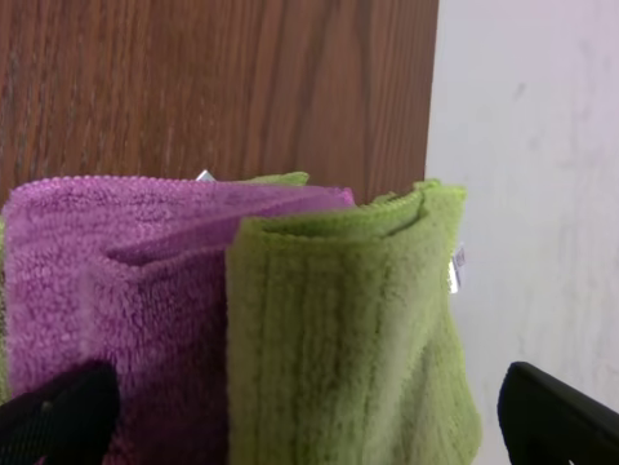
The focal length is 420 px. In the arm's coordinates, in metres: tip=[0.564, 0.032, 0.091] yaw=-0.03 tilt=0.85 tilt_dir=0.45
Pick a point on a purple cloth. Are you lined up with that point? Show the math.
Purple cloth: pixel (120, 297)
Going straight down, the gripper lands at: (286, 375)
Gap right in the picture ~ -0.027 m
Gap up in the picture ~ 0.018 m
Picture right, in the arm's axes = (cos(yaw), sin(yaw)) = (cos(-0.03), sin(-0.03)) = (1.000, -0.030)
Picture up, in the arm's axes = (-sin(yaw), cos(yaw)) = (0.030, 1.000)
Move = gap right * picture right + gap up * picture up = -0.027 * (1.000, -0.030) + 0.018 * (0.030, 1.000) = (-0.026, 0.019) m
Goal = tip + move = (0.564, 0.032) + (-0.026, 0.019) = (0.538, 0.051) m
Length of the move = sqrt((-0.026)**2 + 0.019**2) = 0.032 m
Lined up (within 0.02 m)? 0.032 >= 0.02, so no
